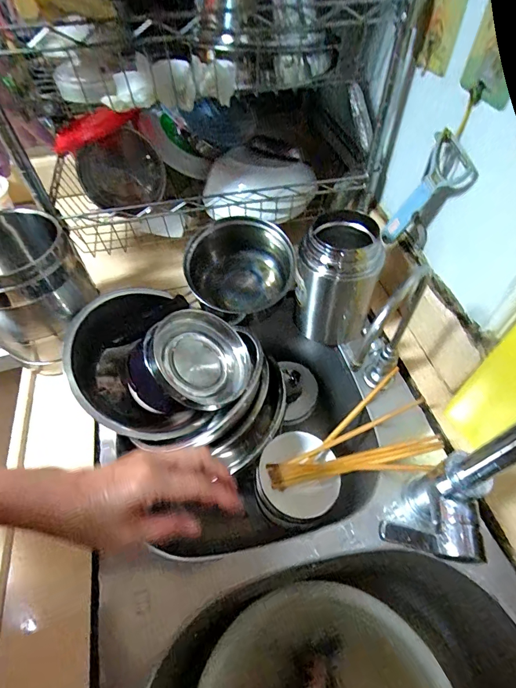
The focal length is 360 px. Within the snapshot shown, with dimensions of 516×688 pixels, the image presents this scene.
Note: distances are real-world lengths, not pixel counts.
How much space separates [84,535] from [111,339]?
0.27 m

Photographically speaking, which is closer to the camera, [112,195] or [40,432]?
[40,432]

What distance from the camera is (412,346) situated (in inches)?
21.02

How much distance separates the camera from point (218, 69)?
1.359 feet

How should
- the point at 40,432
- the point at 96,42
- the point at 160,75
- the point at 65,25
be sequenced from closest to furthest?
the point at 65,25, the point at 96,42, the point at 160,75, the point at 40,432

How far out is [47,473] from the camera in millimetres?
281

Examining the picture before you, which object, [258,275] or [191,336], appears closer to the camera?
[191,336]

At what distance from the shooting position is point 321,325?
1.817ft

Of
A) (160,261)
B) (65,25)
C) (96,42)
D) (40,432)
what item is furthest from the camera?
(160,261)

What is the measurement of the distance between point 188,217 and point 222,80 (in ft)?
0.69

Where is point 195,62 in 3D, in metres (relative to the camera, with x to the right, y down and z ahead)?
(-0.067, -0.303, 0.390)

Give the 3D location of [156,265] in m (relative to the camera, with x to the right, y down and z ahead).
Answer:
(-0.185, -0.142, 0.661)

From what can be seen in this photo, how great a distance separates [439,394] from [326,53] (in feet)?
1.52

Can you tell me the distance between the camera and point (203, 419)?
1.601 ft

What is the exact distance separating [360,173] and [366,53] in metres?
0.14

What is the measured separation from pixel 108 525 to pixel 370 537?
0.28 metres

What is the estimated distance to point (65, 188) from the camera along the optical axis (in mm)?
611

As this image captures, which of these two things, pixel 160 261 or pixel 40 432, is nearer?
pixel 40 432

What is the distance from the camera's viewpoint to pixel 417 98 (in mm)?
461

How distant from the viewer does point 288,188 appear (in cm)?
53.1

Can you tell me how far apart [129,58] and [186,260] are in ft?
0.80

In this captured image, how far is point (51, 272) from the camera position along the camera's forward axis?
0.42 meters

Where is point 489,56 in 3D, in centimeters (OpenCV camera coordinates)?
(21.6, -26.8, 33.8)
